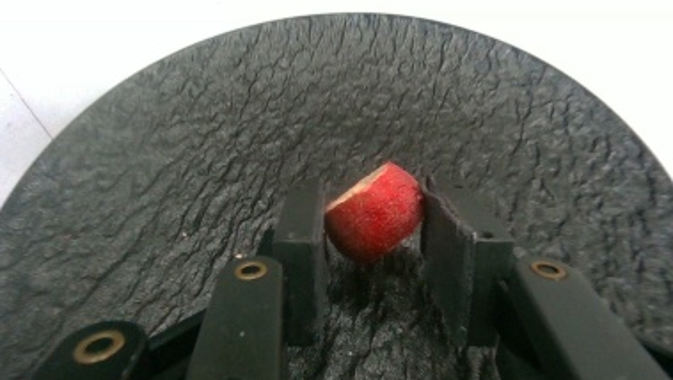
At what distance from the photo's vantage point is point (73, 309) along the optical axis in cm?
11.0

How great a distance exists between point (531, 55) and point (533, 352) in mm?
134

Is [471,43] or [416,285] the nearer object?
[416,285]

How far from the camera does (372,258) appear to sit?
9.1 cm

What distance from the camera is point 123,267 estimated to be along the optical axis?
12.1 cm

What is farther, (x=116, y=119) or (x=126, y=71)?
(x=126, y=71)

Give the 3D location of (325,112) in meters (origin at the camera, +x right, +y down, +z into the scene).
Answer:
(-0.004, -0.032, 0.160)

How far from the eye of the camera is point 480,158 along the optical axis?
13.8 cm

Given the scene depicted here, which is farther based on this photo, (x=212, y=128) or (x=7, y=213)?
(x=212, y=128)

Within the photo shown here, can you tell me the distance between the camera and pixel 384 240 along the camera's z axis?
0.089 metres

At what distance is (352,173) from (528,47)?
134 mm

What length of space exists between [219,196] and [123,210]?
32 millimetres

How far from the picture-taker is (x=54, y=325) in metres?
0.106

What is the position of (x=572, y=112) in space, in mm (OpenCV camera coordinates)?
(86, -28, 138)

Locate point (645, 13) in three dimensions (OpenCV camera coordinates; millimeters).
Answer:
(178, -102, 217)

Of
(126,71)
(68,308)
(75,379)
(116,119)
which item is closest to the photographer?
(75,379)

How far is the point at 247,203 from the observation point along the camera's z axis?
5.39 inches

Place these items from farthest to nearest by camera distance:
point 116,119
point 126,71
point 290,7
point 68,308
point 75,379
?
point 290,7
point 126,71
point 116,119
point 68,308
point 75,379

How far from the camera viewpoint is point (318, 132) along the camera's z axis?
15.5cm

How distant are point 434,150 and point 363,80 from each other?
48 mm

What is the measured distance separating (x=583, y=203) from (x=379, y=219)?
0.241 ft

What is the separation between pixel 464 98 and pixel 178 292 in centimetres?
12.7

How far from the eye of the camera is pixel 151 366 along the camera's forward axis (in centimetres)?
5.9
